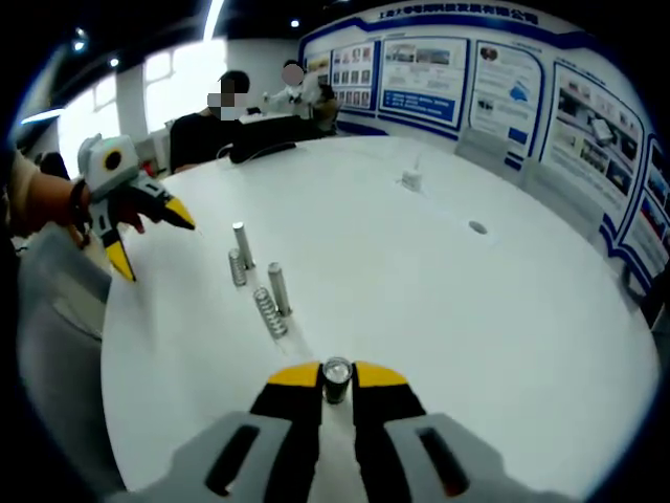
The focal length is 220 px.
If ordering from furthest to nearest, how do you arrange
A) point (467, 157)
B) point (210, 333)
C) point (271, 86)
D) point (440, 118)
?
1. point (271, 86)
2. point (440, 118)
3. point (467, 157)
4. point (210, 333)

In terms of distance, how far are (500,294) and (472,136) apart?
1.819 meters

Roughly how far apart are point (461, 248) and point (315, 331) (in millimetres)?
239

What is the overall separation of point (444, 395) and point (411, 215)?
283 millimetres

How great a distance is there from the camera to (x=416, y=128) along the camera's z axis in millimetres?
2053

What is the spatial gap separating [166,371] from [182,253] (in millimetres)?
176

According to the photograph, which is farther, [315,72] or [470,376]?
[315,72]

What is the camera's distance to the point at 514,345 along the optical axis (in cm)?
16.8

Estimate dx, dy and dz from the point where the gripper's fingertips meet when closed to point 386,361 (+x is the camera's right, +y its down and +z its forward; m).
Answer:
(0.036, 0.023, 0.042)

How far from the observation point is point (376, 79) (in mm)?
2101

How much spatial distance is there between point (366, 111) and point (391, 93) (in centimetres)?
52.3

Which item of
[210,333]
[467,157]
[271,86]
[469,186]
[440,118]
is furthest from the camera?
[271,86]

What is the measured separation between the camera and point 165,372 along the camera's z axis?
0.442 feet

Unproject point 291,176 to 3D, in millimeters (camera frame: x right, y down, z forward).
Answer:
(-104, -183, 459)

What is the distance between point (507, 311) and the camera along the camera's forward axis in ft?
0.664

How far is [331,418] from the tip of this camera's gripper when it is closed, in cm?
5.5

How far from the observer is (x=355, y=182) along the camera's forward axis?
0.440m

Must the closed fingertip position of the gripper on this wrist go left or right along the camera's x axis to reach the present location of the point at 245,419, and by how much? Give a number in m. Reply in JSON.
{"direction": "left", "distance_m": 0.032}

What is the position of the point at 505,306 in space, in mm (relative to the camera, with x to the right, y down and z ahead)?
(203, 58, 208)

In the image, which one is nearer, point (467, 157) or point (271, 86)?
point (467, 157)

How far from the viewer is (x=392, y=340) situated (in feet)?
0.599

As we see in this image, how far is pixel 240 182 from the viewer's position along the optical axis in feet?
1.442

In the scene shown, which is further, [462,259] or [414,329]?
[462,259]

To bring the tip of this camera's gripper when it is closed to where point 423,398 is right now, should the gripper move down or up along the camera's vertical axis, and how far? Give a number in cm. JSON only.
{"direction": "down", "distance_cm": 4.9}

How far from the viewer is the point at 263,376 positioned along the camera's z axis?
15.1cm

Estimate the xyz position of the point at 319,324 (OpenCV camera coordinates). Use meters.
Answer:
(-0.017, 0.059, 0.193)

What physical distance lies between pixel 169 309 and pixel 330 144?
2.415 feet
